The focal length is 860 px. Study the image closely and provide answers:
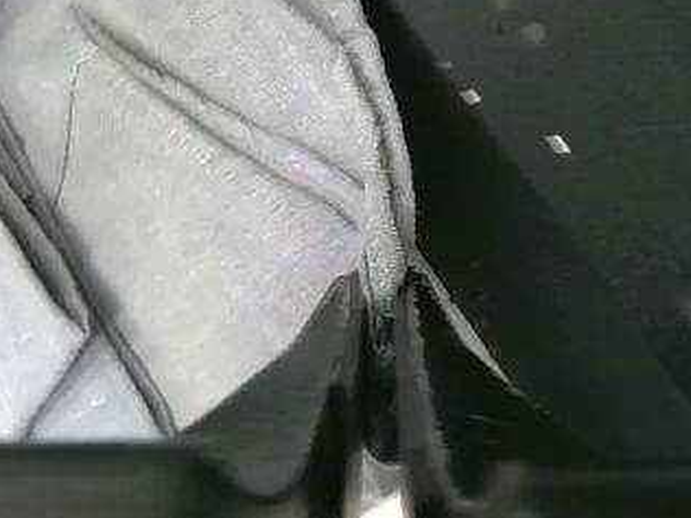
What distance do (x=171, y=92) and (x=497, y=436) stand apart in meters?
0.110

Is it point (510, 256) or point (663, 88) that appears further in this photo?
point (510, 256)

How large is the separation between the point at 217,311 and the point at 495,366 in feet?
0.206

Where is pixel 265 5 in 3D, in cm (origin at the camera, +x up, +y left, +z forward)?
(4.4, 1.4, 14.6)

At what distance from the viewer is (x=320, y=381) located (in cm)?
9.7

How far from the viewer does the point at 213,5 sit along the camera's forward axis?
0.155 metres

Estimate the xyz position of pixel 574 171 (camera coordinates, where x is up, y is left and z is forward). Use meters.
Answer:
(0.012, -0.032, 0.119)

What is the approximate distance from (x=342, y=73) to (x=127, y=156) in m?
0.064

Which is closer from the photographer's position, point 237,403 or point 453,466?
point 453,466

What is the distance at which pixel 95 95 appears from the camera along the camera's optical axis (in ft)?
0.600

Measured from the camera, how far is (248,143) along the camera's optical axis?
0.159 meters

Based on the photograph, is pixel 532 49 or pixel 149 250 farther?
pixel 149 250

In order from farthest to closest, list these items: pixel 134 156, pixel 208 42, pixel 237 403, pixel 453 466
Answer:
pixel 134 156
pixel 208 42
pixel 237 403
pixel 453 466

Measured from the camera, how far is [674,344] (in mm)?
118

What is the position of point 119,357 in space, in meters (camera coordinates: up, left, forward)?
(-0.022, 0.051, 0.200)

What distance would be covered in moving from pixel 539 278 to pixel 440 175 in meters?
0.022

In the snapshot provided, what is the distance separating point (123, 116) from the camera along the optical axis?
7.04 inches

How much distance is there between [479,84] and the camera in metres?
0.124

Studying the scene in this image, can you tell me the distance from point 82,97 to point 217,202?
0.142ft

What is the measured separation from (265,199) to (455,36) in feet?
0.173

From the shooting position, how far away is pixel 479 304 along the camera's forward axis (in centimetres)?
13.8

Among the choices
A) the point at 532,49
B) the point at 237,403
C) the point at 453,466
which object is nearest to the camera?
the point at 453,466

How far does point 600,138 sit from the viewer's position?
115mm
